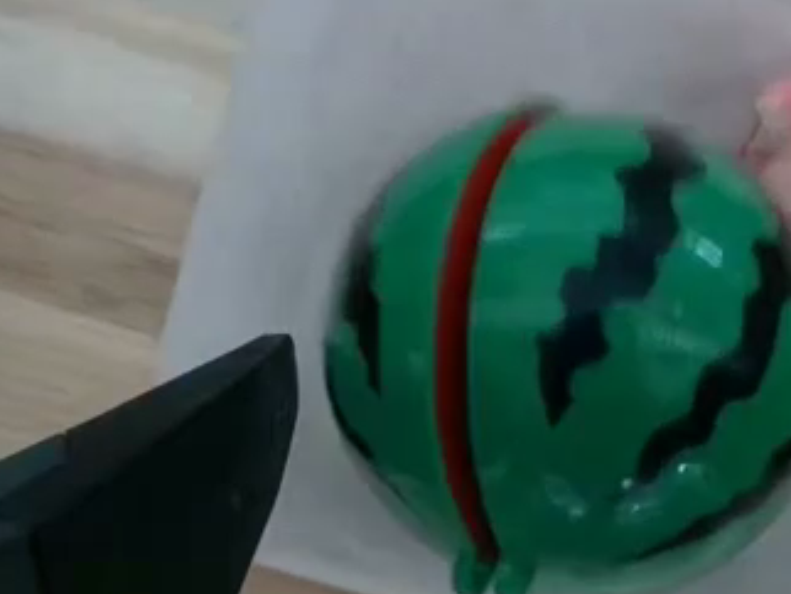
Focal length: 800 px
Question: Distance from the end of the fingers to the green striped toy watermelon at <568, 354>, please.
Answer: 2.9 cm

